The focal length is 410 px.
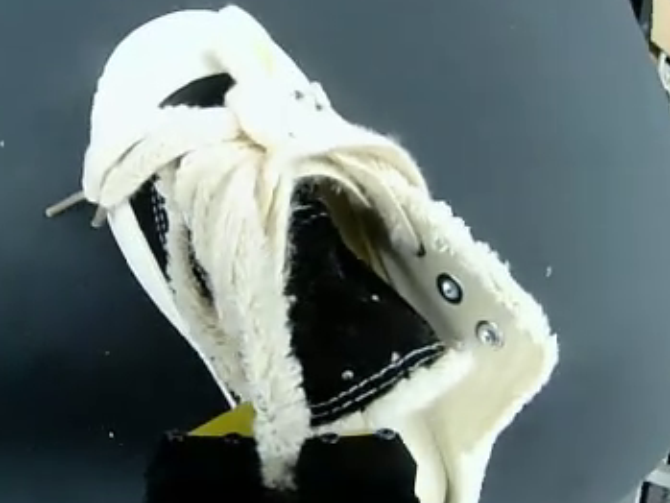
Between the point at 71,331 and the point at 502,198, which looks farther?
the point at 502,198

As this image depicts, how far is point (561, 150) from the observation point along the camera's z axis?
25.1 cm

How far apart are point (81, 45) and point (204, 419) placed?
0.20 m

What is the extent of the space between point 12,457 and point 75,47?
0.695ft

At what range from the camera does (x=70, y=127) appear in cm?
15.5

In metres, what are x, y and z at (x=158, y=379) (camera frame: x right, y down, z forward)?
(-0.076, 0.056, 0.159)

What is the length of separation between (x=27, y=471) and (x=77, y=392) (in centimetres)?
5.6

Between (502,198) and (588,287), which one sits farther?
(588,287)

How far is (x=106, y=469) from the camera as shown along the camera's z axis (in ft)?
0.48

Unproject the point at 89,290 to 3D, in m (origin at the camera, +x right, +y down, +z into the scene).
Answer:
(-0.106, 0.018, 0.153)

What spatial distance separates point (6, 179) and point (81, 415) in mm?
117

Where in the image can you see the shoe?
[240, 185]

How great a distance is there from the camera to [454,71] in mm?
225

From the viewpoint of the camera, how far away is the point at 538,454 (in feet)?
0.73

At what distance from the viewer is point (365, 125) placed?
0.659 ft

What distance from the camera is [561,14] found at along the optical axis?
0.28 metres

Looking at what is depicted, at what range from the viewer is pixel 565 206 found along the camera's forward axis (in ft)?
0.81
